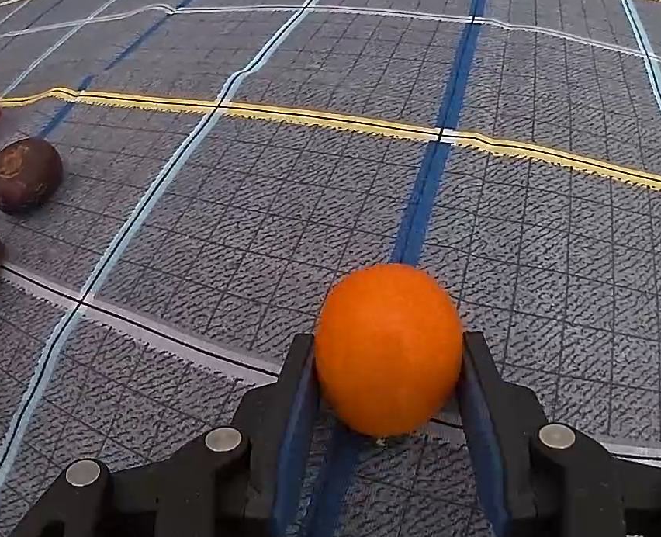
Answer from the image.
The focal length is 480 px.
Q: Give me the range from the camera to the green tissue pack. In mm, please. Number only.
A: green tissue pack not found
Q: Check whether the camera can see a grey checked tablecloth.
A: yes
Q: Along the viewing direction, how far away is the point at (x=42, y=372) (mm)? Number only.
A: 142
